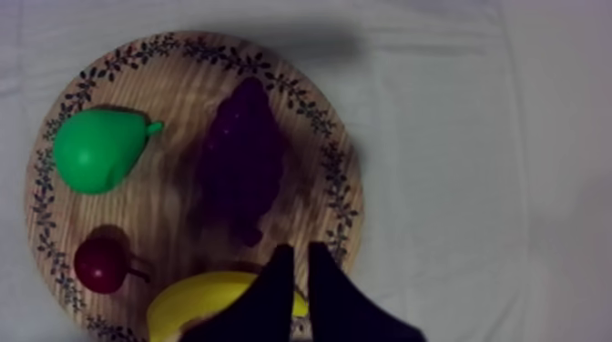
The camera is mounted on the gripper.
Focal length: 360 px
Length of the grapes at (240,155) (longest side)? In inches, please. 4.8 in
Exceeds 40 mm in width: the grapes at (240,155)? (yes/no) yes
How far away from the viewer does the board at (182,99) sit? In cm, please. 27.7 cm
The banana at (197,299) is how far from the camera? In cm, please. 25.6 cm
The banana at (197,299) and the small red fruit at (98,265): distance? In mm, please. 83 mm
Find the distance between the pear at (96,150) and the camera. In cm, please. 21.2 cm
